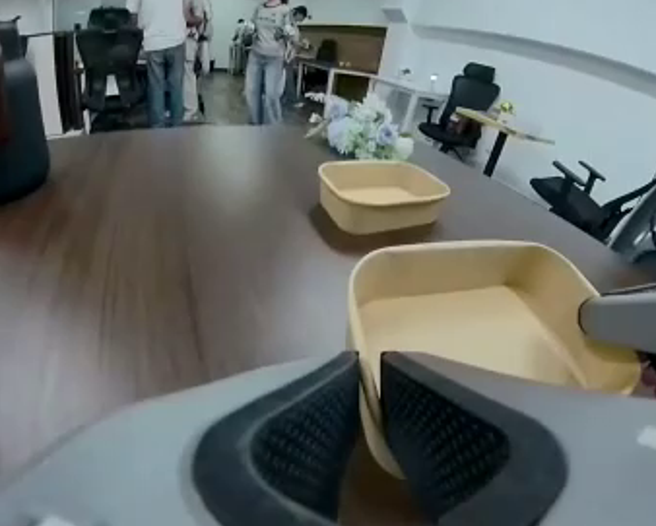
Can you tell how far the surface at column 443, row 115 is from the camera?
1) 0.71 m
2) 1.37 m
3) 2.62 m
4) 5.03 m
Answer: 3) 2.62 m
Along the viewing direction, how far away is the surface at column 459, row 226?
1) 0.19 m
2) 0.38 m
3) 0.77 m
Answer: 2) 0.38 m
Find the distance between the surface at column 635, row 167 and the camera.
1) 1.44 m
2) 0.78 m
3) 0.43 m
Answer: 1) 1.44 m
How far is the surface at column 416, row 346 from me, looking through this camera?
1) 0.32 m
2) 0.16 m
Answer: 2) 0.16 m
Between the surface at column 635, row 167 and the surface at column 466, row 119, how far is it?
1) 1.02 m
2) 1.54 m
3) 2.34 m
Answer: 2) 1.54 m
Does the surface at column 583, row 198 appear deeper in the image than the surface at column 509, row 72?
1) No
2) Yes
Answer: 1) No
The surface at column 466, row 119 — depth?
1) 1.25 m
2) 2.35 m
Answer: 2) 2.35 m
